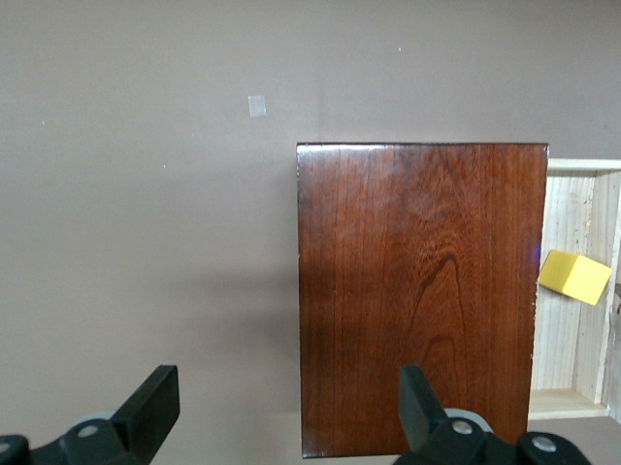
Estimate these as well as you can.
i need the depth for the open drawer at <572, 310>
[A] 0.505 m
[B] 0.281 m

A

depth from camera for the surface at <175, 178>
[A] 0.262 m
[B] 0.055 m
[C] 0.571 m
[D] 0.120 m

C

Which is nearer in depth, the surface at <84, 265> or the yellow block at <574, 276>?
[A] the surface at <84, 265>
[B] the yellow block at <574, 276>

B

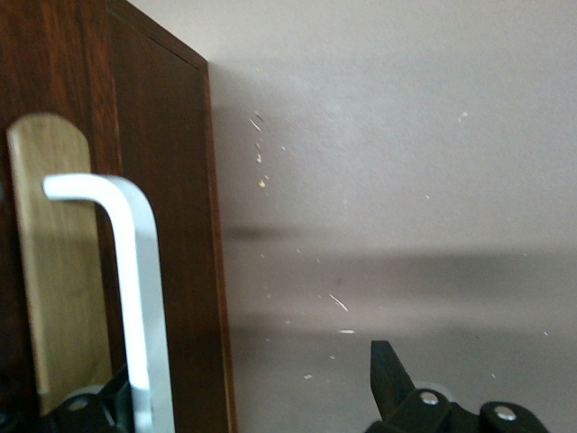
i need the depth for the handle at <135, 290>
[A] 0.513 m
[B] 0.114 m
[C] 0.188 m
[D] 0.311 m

B

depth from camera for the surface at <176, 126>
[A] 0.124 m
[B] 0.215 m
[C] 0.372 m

B

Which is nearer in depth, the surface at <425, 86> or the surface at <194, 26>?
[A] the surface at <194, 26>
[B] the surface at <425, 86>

B

